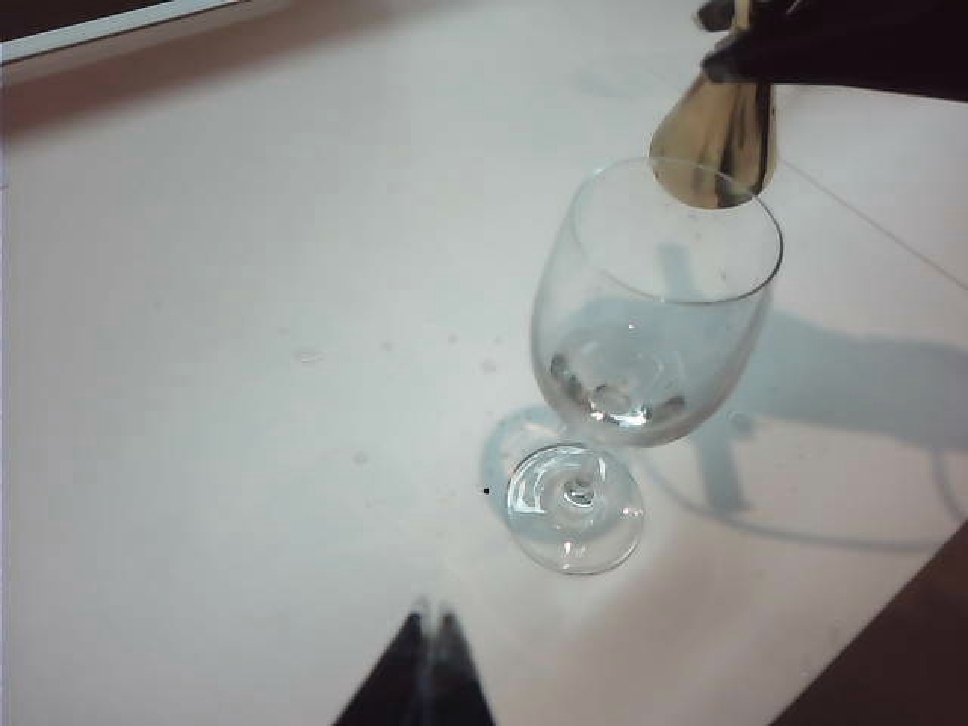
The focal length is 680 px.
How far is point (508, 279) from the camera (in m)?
0.462
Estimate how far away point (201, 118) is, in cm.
54.0
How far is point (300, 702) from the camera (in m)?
0.304
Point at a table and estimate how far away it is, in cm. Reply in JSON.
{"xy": [227, 380], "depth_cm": 40.0}
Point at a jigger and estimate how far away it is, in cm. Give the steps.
Location: (714, 144)
Opposite edges: (705, 208), (722, 83)
Apparent span = √((722 - 705)² + (208 - 83)²) = 126 px
Real span ≈ 4.4 cm
Distance from the camera = focal length × real span / apparent span = 680 × 4.4 / 126 = 23.7 cm
